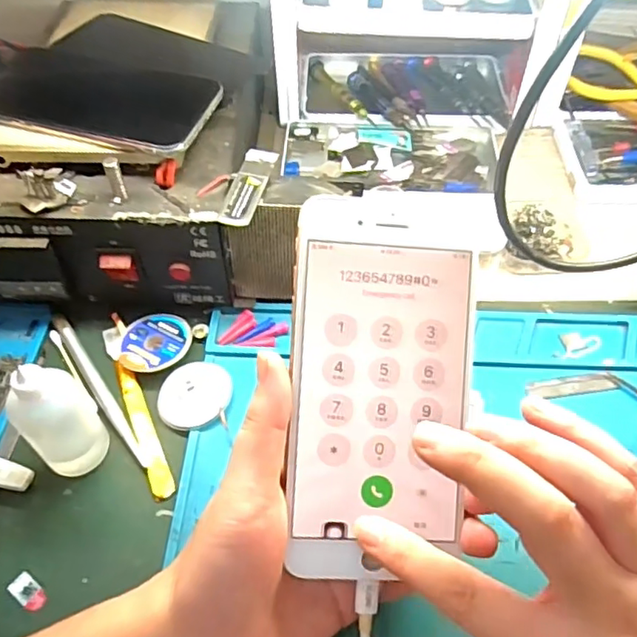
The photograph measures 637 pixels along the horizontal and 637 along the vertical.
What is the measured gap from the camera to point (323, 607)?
0.25 metres

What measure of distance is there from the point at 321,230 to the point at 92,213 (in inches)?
6.20

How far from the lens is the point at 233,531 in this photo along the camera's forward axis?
0.22 m

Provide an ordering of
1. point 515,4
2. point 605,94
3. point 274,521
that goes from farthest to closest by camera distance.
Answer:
point 605,94 > point 515,4 > point 274,521

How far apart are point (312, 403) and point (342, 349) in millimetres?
25

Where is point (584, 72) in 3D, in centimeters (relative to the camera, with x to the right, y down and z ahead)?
(23.4, -21.6, 51.2)

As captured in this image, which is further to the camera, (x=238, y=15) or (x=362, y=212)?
(x=238, y=15)

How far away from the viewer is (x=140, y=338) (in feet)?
1.21

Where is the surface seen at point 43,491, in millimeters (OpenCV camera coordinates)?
(-150, 94, 317)

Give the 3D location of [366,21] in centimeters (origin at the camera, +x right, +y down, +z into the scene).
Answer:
(3.8, -23.5, 46.0)

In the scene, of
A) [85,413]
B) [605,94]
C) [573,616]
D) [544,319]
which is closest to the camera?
[573,616]

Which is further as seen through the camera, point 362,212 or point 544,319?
point 544,319

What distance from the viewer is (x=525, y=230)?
1.385ft

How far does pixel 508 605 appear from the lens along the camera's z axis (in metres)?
0.20

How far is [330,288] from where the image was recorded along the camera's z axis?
0.24 m

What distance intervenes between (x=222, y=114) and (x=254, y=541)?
10.70 inches

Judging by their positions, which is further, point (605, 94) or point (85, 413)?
point (605, 94)

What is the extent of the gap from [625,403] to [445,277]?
0.17 meters

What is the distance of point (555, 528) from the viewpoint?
187 mm

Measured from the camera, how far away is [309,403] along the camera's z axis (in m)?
0.24

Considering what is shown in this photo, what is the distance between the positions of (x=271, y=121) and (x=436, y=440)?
0.38 m

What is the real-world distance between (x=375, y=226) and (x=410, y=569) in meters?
0.14

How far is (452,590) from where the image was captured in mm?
211
